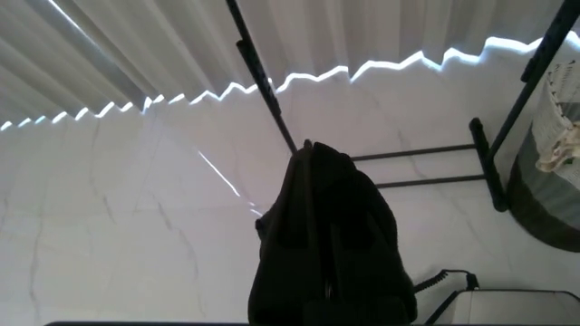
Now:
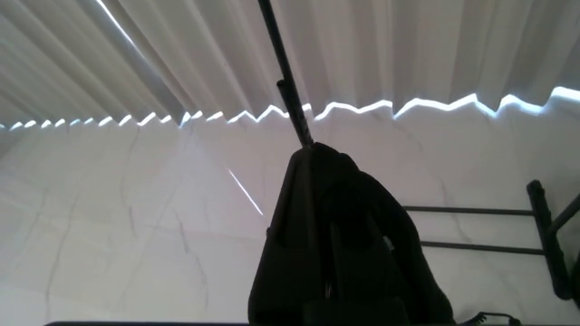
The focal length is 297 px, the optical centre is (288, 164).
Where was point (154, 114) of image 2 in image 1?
[113, 104]
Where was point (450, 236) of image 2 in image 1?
[409, 176]
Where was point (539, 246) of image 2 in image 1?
[481, 172]
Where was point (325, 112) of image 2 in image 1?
[286, 84]
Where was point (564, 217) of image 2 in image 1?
[497, 143]
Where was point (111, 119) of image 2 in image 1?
[65, 114]
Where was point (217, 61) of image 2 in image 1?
[172, 40]
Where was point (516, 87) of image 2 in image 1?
[455, 40]
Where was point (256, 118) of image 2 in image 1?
[219, 96]
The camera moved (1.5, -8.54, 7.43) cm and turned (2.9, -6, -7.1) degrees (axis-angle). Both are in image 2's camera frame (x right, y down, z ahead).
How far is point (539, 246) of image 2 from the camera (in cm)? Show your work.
Same point in image 1: (481, 172)
Lens distortion: small
With the camera's turn undone = (481, 172) rotated by (-2.9, 6, 7.1) degrees = (526, 216)
Shift in y = 216 - 246 = -30 px
Pixels from centre = 216 - 164 = 52 px
Depth = (focal length * move down - pixels from centre * move ahead) / shift = (297 * (-8.54) - 52 * 7.43) / (-30) = (-2536.38 - 386.36) / (-30) = -2922.74 / (-30) = 97.4 cm
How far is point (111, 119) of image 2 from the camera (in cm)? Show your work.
Same point in image 1: (65, 114)
Lens distortion: small
With the camera's turn undone = (65, 114) rotated by (-2.9, 6, 7.1) degrees = (118, 109)
Shift in y = 109 - 119 = -10 px
Pixels from centre = 109 - 164 = -55 px
Depth = (focal length * move down - pixels from centre * move ahead) / shift = (297 * (-8.54) - (-55) * 7.43) / (-10) = (-2536.38 - (-408.65)) / (-10) = -2127.73 / (-10) = 212.8 cm
